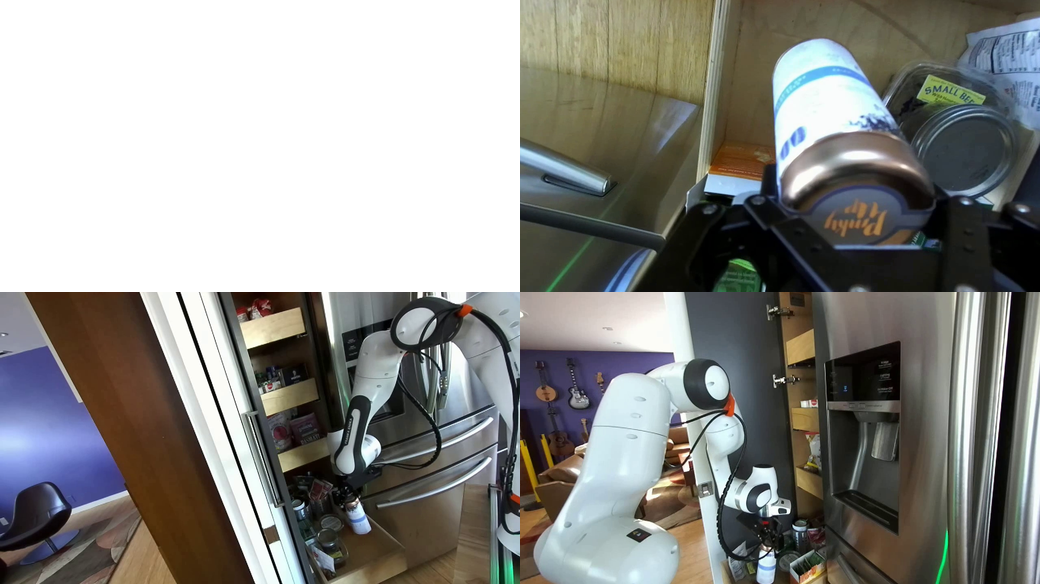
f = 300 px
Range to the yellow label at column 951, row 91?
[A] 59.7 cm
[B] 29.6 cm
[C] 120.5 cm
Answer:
[B] 29.6 cm
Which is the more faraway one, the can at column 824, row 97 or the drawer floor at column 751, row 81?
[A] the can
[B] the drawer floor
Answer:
[B] the drawer floor
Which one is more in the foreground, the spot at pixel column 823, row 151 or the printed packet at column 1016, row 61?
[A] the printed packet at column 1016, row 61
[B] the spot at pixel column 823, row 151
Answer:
[B] the spot at pixel column 823, row 151
